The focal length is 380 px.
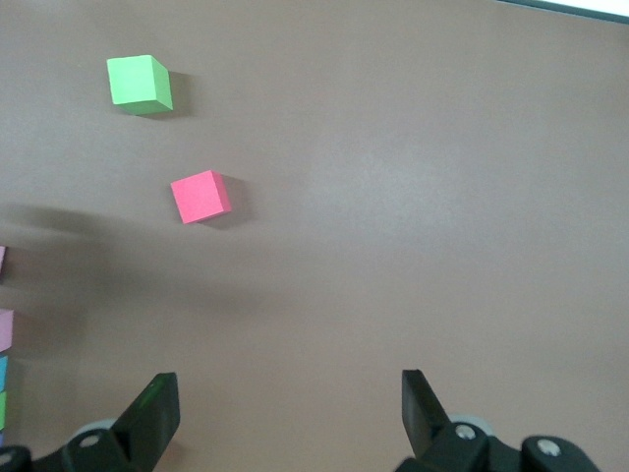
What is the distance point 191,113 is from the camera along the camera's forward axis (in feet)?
1.90

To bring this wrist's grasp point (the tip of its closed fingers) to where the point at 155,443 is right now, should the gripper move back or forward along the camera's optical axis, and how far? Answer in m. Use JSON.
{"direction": "back", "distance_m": 0.035}

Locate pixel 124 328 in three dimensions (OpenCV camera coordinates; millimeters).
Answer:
(-307, 146, 603)

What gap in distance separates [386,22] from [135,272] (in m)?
0.55

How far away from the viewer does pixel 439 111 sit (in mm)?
580

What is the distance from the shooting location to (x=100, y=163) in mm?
585

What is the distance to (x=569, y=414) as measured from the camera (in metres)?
0.61

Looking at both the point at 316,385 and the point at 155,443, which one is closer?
the point at 155,443

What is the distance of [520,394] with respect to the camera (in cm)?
61.1

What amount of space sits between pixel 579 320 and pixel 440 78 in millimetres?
441

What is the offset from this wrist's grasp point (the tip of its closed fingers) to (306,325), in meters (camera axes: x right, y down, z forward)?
(-0.006, 0.080, 0.439)

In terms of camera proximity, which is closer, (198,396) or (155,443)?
(155,443)

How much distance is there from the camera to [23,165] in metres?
0.58

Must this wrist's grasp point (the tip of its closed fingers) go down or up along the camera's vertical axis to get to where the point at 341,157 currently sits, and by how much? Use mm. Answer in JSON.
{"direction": "up", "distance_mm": 182}

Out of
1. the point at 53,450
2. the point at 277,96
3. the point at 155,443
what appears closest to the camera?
the point at 155,443

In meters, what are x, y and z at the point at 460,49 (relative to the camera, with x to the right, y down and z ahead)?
(0.218, -0.286, 0.573)

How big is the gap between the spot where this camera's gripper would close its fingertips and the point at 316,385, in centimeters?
48.1

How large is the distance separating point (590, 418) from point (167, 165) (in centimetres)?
78.8

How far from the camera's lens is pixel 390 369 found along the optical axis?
1.996 ft

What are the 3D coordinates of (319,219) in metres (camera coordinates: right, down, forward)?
(0.005, -0.028, 0.591)

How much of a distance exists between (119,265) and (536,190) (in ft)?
2.17

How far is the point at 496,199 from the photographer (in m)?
0.59

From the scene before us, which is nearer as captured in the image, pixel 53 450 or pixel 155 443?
pixel 155 443

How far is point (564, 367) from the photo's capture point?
60.8cm

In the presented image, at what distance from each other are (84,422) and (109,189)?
38.2 centimetres

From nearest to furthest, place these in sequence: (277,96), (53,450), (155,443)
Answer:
1. (155,443)
2. (277,96)
3. (53,450)

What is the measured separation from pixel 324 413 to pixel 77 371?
0.41 meters
